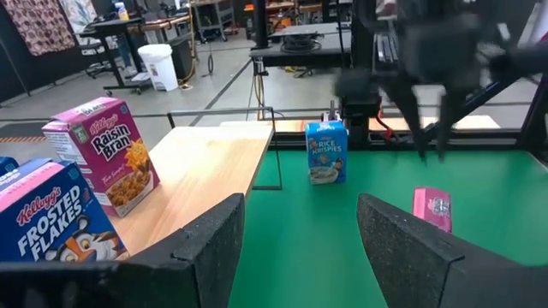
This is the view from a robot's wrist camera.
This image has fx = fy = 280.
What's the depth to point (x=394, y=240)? 3.1in
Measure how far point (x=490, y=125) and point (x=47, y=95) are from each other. 213.3in
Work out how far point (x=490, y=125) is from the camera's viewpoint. 26.6in
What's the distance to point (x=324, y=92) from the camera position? 127.4in
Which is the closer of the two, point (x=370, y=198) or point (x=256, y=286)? Point (x=370, y=198)
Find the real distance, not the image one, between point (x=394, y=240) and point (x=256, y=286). 14.1in
